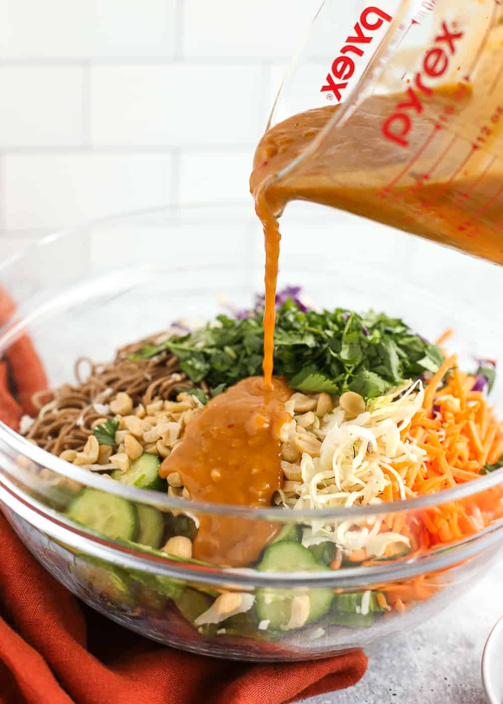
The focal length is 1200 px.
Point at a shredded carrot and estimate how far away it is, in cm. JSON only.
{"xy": [437, 382], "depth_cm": 61.7}
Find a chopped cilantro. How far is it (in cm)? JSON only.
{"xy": [306, 351], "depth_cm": 64.6}
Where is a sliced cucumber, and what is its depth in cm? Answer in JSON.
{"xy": [284, 598], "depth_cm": 52.0}
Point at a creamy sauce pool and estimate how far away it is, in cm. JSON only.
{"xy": [234, 465], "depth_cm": 56.7}
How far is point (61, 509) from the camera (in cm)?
53.4
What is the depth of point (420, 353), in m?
0.660
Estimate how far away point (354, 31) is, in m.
0.590
